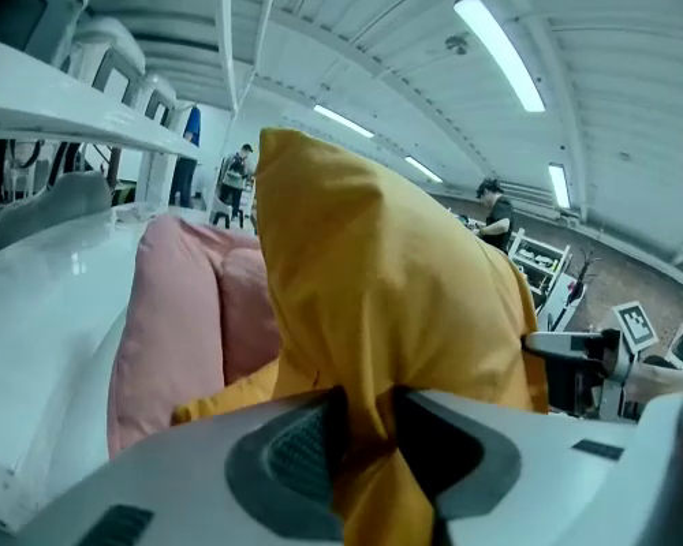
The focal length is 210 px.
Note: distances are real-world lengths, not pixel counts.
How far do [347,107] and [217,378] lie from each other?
4.582m

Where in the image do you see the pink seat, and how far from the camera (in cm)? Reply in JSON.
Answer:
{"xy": [182, 317], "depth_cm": 23.6}

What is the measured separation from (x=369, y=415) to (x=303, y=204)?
0.361 feet

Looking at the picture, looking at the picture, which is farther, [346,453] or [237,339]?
[237,339]

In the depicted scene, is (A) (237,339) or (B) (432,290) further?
(A) (237,339)

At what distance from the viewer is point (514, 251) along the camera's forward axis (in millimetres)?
3275

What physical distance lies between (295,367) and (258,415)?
0.136 feet

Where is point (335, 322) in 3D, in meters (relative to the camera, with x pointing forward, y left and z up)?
(0.093, 0.003, -0.023)

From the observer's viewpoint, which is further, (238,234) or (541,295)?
(541,295)

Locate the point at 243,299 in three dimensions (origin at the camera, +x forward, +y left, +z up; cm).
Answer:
(32.4, 16.0, -4.2)

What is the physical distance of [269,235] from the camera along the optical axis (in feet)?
0.365

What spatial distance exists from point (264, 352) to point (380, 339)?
0.996 ft

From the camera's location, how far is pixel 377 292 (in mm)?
91

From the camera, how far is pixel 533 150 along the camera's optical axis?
203.1cm

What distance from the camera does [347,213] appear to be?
100 millimetres

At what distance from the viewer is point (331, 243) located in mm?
100

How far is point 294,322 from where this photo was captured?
0.102 meters

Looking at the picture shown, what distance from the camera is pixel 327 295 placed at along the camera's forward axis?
0.314ft
